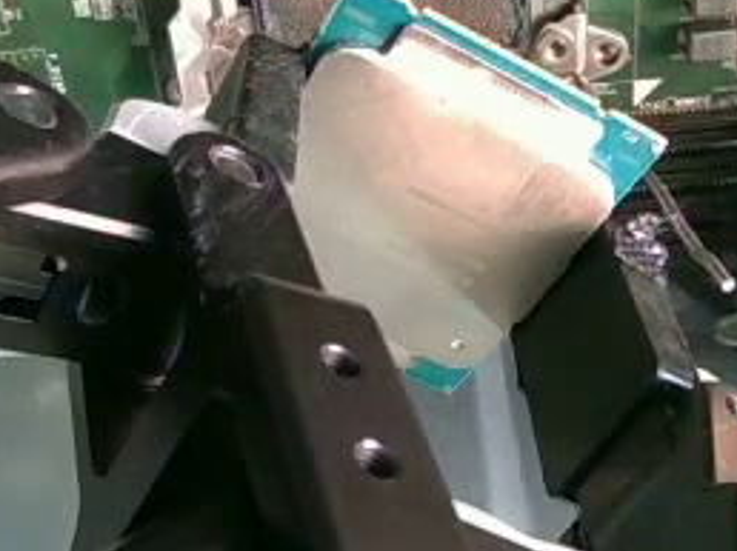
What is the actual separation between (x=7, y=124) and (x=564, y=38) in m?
0.164

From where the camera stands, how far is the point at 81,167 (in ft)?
0.356

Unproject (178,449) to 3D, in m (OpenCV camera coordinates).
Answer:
(-0.016, 0.015, 0.097)

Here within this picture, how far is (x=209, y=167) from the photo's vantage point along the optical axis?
0.117 meters

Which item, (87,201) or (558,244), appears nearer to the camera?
(87,201)

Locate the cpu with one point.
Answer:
[444,184]

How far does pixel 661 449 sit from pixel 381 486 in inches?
2.02

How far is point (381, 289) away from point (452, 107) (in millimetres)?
29

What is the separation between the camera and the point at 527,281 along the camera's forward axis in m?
0.146

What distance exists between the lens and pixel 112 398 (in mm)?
113

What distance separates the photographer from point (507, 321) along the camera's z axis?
152 mm

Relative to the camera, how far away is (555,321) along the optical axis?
14.5cm

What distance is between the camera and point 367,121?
0.435 ft

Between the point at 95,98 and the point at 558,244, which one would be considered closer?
the point at 558,244

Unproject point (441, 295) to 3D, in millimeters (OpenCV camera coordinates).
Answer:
(10, 3, 149)

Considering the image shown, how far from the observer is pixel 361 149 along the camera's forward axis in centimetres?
13.5

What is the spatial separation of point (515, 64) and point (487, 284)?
2.9 centimetres
